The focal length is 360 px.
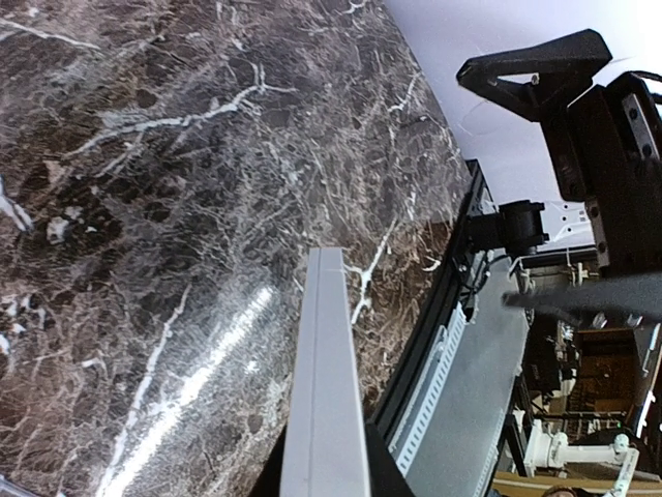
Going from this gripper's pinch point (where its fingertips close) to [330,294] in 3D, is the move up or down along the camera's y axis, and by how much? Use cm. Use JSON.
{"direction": "up", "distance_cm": 3.9}

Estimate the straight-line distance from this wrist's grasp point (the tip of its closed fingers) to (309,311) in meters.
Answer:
0.039

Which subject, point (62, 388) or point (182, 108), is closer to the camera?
point (62, 388)

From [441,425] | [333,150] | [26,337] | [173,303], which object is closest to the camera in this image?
[26,337]

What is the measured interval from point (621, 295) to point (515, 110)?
4.28 inches

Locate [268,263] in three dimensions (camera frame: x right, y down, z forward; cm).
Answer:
(-4.4, 1.1, 28.5)

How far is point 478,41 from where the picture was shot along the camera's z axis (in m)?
0.531

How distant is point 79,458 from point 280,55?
1.246 ft

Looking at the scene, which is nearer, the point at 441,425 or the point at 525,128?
the point at 441,425

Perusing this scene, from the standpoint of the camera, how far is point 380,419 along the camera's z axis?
0.367 m

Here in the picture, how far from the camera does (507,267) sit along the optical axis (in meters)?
0.783

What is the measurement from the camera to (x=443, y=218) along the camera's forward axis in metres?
0.538

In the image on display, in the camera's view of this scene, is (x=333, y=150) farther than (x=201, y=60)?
Yes

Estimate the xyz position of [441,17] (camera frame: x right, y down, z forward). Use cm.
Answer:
(21.6, -42.4, 52.7)

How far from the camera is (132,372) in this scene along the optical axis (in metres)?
0.195

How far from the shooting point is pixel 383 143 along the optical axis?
1.425ft

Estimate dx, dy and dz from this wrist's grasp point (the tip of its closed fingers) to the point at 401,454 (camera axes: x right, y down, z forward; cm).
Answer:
(9.7, 20.2, 29.7)

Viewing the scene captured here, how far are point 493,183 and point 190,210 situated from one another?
69.3 centimetres

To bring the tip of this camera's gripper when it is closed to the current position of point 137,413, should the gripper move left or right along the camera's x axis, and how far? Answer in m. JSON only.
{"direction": "left", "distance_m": 0.122}

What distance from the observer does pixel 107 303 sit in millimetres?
190

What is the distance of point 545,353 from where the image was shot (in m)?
2.933

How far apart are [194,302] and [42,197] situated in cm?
12.5

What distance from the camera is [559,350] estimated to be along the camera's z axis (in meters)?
2.911

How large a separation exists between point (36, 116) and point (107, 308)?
5.14 inches

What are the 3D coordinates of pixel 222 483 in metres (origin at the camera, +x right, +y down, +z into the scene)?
(-0.076, 0.178, 0.224)

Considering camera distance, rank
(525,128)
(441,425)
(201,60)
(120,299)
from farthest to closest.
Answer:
(525,128) → (441,425) → (201,60) → (120,299)

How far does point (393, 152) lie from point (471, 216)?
0.759 ft
